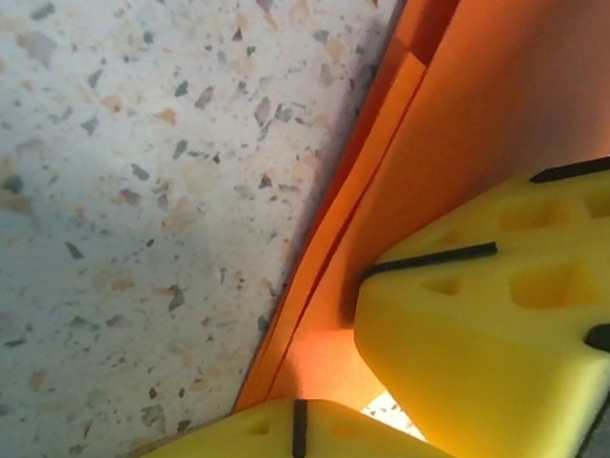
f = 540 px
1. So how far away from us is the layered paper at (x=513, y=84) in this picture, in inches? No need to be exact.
about 4 in
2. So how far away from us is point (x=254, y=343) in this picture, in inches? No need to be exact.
about 3 in
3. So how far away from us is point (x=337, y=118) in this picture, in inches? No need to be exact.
about 3 in
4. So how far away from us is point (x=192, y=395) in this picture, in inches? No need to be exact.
about 3 in
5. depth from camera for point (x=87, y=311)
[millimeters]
about 64 mm
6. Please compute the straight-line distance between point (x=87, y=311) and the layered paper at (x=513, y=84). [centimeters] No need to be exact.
about 9 cm
